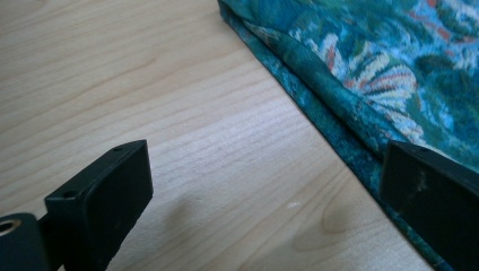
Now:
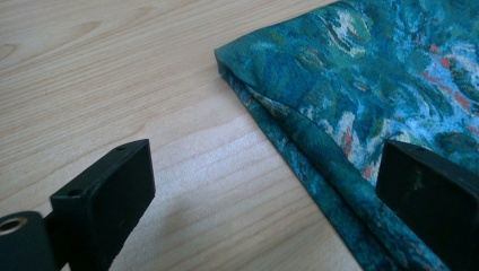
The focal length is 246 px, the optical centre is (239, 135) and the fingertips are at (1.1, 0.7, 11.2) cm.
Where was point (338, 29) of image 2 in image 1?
out of view
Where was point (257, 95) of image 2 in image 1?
[252, 27]
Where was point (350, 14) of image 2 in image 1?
out of view
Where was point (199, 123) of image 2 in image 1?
[203, 55]
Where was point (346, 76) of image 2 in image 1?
[334, 12]
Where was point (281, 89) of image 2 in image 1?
[273, 18]
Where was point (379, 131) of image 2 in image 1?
[360, 51]
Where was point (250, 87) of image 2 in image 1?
[246, 21]
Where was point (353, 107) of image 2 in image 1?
[336, 30]
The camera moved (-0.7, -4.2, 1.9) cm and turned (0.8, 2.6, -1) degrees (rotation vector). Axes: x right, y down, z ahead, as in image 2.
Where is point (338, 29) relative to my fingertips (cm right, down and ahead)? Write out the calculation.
In image 1: out of view, so can't triangulate
Estimated depth ≈ 16.0 cm
Right of the camera = (x - centre x) * depth / focal length = (338 - 239) * 16.0 / 246 = 6.4 cm
Down from the camera = (y - centre y) * depth / focal length = (29 - 135) * 16.0 / 246 = -6.9 cm
Offset = (right, down, depth) - fingertips = (6.4, -6.9, 16.0) - (1.1, 0.7, 11.2) = (5.3, -7.6, 4.8) cm
If I closed now, would that point be between the fingertips? no
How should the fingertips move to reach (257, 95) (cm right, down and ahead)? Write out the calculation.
In image 1: (252, 27)
Lens distortion: small
Without the rotation = (252, 27) rotated by (-0.8, -2.6, 1) degrees = (243, 31)
Parallax in y = 31 - 95 = -64 px
Pixels from centre = 31 - 135 = -104 px
Depth = (focal length * move down - pixels from centre * move ahead) / parallax = (246 * (-4.2) - (-104) * 1.9) / (-64) = (-1033.2 - (-197.6)) / (-64) = -835.6 / (-64) = 13.1 cm
Right of the camera = (x - centre x) * depth / focal length = (257 - 239) * 13.1 / 246 = 1.0 cm
Down from the camera = (y - centre y) * depth / focal length = (95 - 135) * 13.1 / 246 = -2.1 cm
Offset = (right, down, depth) - fingertips = (1.0, -2.1, 13.1) - (1.1, 0.7, 11.2) = (-0.1, -2.8, 1.9) cm
If I closed now, would that point be between the fingertips? no
